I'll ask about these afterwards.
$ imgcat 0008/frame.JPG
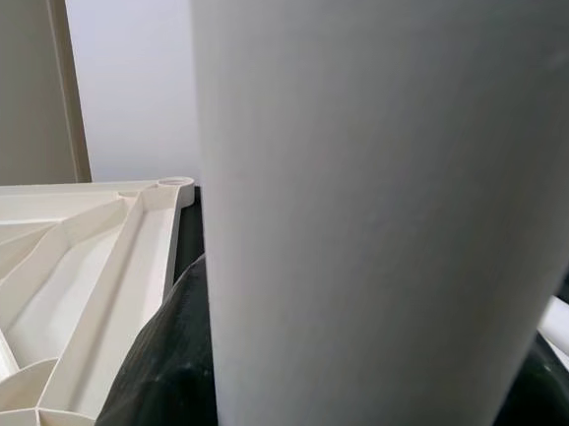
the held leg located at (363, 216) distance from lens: 4.6 cm
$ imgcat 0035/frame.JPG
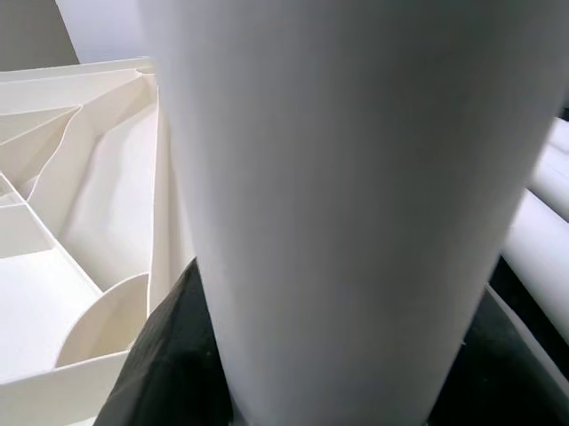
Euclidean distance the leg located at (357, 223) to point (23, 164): 29.3 cm
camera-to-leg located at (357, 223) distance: 5.0 cm
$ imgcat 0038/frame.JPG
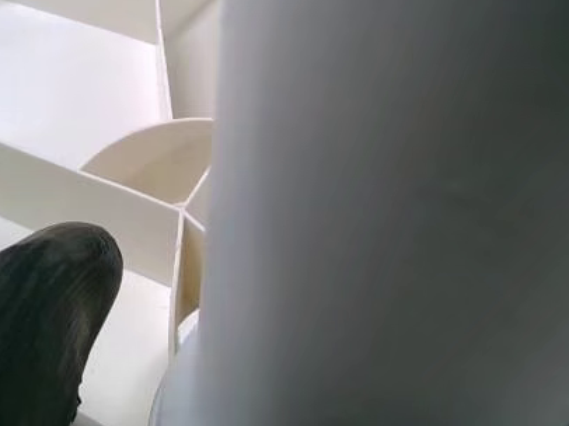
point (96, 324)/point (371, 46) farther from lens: point (96, 324)
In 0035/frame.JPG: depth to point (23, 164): 26.0 cm
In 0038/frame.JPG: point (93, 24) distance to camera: 23.2 cm
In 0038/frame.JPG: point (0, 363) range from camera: 5.7 cm
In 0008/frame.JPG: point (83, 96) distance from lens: 63.8 cm
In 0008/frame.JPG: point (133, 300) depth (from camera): 31.8 cm
